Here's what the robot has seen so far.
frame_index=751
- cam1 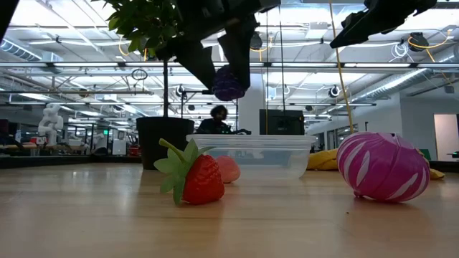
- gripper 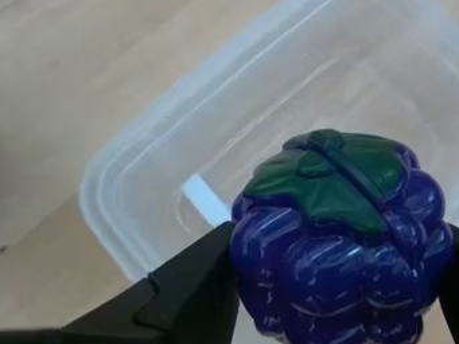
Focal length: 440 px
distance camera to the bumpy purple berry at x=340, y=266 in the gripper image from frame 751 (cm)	7.0
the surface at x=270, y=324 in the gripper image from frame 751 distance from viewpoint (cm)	8.0
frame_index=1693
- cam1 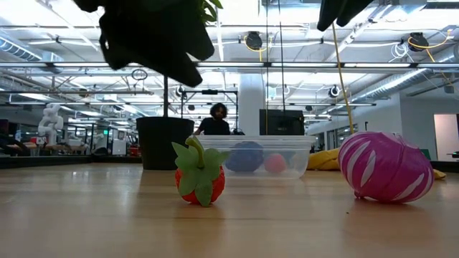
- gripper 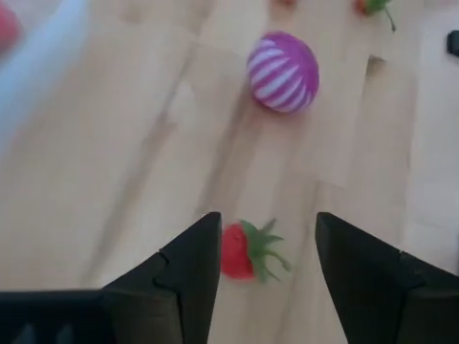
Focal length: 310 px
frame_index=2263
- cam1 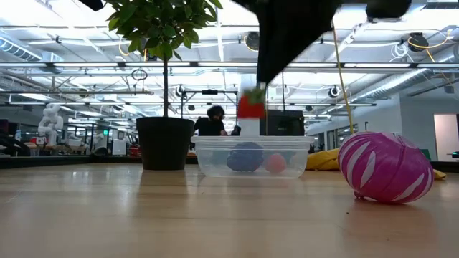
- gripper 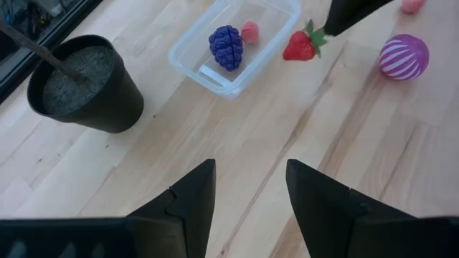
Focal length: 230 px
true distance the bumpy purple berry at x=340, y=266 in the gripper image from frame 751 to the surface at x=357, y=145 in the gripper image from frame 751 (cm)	2.8
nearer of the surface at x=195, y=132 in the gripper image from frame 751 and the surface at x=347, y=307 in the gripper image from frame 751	surface at x=347, y=307 in the gripper image from frame 751
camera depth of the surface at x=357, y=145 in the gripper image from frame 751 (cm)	8.7
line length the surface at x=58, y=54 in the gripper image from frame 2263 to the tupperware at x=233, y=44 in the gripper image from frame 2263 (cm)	23.3
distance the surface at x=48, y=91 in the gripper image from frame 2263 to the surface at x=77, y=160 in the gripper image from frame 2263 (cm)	10.8
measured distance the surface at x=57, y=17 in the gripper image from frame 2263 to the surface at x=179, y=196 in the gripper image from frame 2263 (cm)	57.9
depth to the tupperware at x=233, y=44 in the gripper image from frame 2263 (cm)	32.1
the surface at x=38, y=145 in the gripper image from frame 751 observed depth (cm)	25.0
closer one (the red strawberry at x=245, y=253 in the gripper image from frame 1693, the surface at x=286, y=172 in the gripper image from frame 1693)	red strawberry at x=245, y=253 in the gripper image from frame 1693
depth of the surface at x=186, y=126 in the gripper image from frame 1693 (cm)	21.7
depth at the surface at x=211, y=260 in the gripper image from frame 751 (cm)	8.4
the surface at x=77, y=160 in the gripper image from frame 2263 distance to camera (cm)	34.5
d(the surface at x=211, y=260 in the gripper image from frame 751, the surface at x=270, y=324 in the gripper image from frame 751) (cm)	1.6
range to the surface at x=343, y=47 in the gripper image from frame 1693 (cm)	26.3
